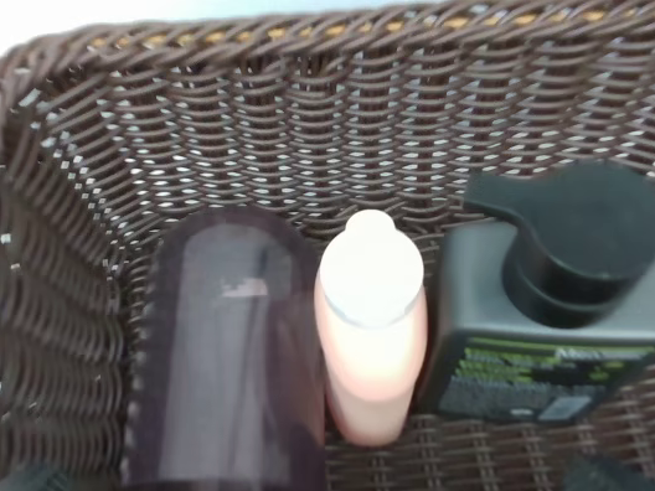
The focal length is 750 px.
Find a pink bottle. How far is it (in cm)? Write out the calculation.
Position in the image: (372, 320)
Edges: (319, 331), (427, 324)
Apparent span = √((427 - 319)² + (331 - 324)²) = 108 px
Physical span ≈ 3.2 cm
Depth = focal length × physical span / apparent span = 750 × 3.2 / 108 = 22.2 cm
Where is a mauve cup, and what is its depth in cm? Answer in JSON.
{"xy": [226, 428], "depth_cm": 24.8}
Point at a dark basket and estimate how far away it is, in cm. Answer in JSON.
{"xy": [104, 133], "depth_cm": 29.3}
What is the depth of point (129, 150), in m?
0.304
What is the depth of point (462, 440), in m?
0.301
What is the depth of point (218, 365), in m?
0.261
